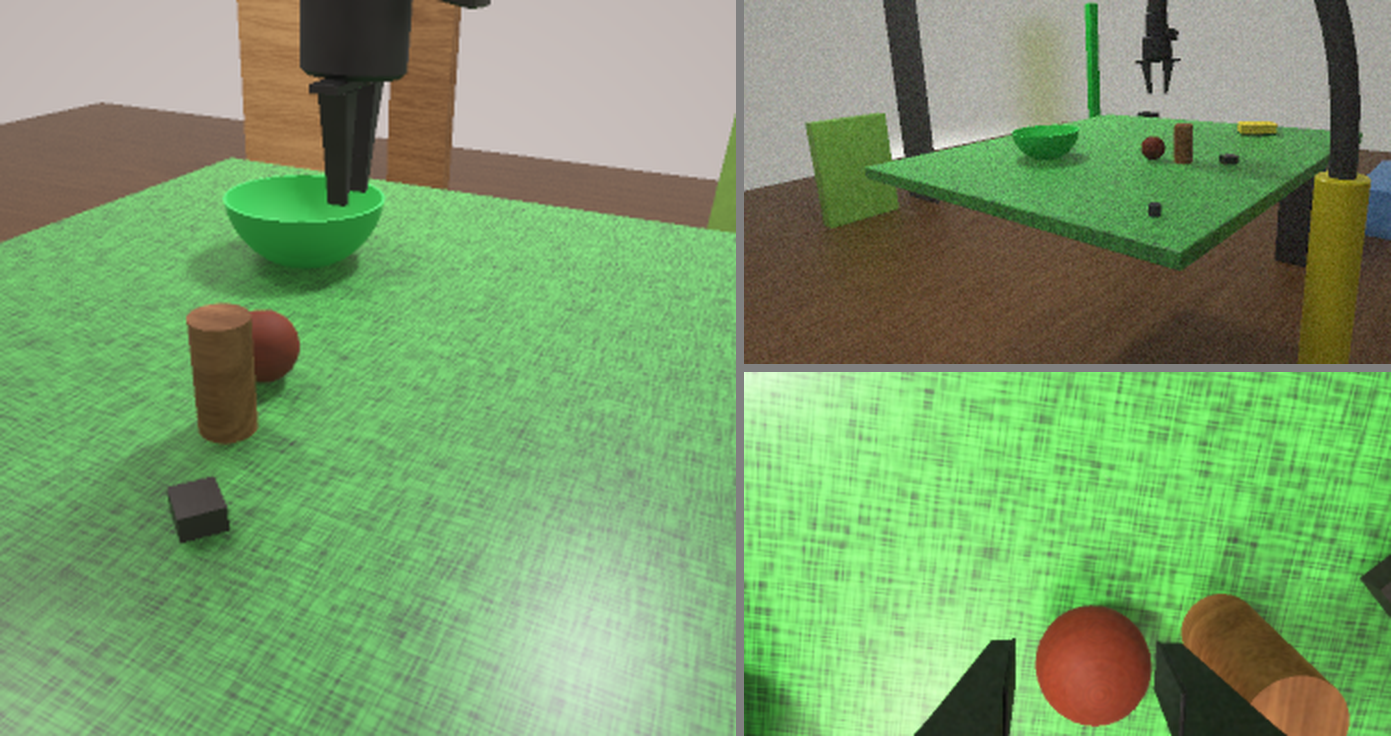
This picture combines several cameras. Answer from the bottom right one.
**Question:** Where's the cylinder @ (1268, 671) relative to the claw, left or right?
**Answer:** I'd say right.

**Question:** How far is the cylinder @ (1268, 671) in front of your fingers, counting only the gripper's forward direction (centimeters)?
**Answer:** 7.2 cm ahead.

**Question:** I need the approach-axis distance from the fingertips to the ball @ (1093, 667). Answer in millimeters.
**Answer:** It's 96 mm.

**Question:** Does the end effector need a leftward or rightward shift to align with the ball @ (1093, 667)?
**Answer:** Easy: right.

